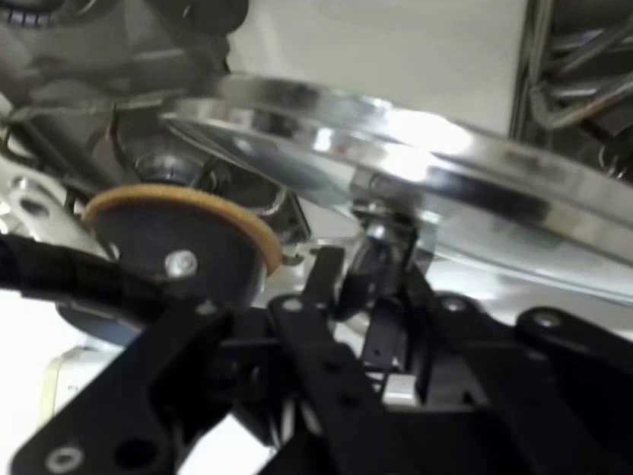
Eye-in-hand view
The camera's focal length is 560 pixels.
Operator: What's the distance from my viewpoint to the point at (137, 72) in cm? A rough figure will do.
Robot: around 39 cm
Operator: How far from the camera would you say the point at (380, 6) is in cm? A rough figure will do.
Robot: around 33 cm
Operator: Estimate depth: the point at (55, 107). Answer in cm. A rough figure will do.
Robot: around 41 cm
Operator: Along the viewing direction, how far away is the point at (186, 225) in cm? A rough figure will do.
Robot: around 41 cm
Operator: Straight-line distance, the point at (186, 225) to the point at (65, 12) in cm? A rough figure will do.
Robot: around 17 cm
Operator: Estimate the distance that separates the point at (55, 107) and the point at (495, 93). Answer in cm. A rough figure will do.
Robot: around 32 cm
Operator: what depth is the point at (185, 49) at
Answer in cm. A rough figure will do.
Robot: around 37 cm
